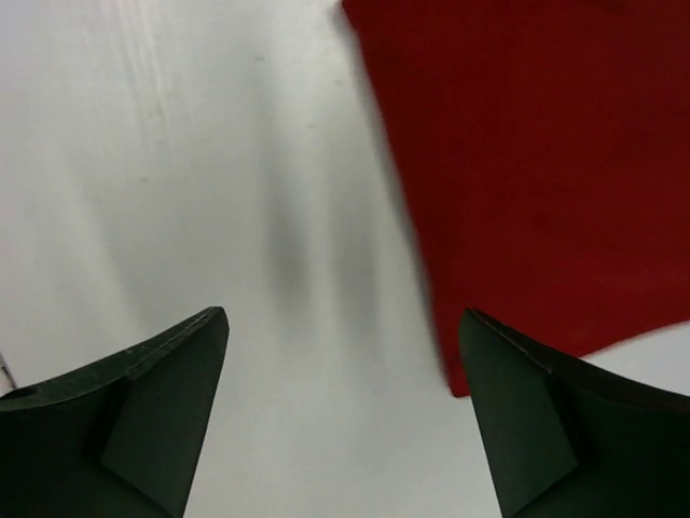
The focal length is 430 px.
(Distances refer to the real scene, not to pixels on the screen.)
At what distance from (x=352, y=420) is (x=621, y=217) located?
0.728ft

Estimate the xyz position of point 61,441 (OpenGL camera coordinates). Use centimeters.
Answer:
(-4.3, -2.8, -6.4)

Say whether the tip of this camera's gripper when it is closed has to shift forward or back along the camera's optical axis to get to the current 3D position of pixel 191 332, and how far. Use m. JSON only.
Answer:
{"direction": "back", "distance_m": 0.033}

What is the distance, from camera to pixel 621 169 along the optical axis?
0.244m

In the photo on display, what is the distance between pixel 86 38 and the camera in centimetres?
18.6

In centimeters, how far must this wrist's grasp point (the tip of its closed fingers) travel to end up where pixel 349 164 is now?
10.4

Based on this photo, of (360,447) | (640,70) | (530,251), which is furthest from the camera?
(360,447)

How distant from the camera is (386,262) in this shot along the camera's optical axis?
25.4 centimetres

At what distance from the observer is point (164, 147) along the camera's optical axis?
21.0 cm

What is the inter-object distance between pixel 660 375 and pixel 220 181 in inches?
13.95

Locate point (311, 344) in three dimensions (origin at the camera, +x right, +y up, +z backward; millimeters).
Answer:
(-19, -56, -272)

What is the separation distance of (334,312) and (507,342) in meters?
0.164

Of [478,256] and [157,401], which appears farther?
[478,256]

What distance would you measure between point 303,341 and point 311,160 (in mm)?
114

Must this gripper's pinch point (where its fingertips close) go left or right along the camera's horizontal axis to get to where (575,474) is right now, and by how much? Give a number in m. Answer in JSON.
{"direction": "right", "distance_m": 0.041}

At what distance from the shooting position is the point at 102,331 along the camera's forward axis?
24.8 centimetres

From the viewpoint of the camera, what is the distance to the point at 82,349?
25.1 cm

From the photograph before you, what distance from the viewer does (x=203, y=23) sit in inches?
7.48

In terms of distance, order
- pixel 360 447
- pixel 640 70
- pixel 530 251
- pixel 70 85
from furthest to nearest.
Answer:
pixel 360 447 > pixel 530 251 > pixel 640 70 > pixel 70 85

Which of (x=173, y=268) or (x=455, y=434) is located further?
(x=455, y=434)

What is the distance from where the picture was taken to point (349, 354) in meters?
0.279

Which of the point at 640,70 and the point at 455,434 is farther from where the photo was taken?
the point at 455,434

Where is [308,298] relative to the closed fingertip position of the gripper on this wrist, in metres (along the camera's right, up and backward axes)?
(-0.020, -0.004, -0.108)

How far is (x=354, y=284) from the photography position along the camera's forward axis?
0.843 ft

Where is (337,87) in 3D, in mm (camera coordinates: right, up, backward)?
(-2, 83, -209)

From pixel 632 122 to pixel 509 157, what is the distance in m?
0.071

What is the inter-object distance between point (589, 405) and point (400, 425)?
0.865 ft
